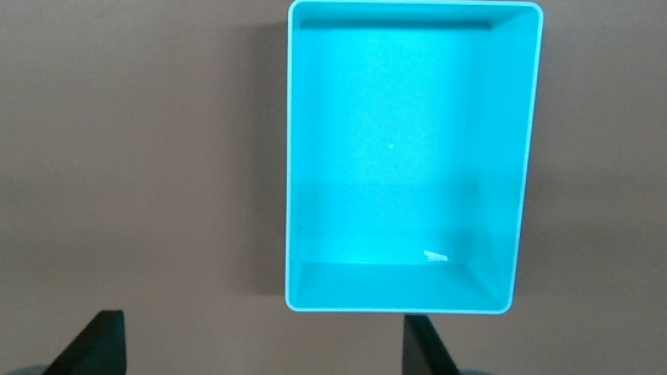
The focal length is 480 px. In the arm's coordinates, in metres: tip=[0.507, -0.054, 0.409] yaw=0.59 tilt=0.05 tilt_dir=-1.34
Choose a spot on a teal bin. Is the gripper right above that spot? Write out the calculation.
Teal bin: pixel (412, 92)
Spot straight below the gripper: (291, 160)
Gap right in the picture ≈ 0.138 m
Gap up in the picture ≈ 0.059 m
Picture right, in the arm's axes = (cos(yaw), sin(yaw)) = (cos(0.59), sin(0.59)) = (0.831, 0.556)
Picture up, in the arm's axes = (-sin(yaw), cos(yaw)) = (-0.556, 0.831)
Move = gap right * picture right + gap up * picture up = 0.138 * (0.831, 0.556) + 0.059 * (-0.556, 0.831) = (0.082, 0.126) m
Target = tip + move = (0.507, -0.054) + (0.082, 0.126) = (0.589, 0.072) m
Length of the move = sqrt(0.082^2 + 0.126^2) = 0.150 m
Lined up (within 0.02 m)? 0.150 >= 0.02, so no
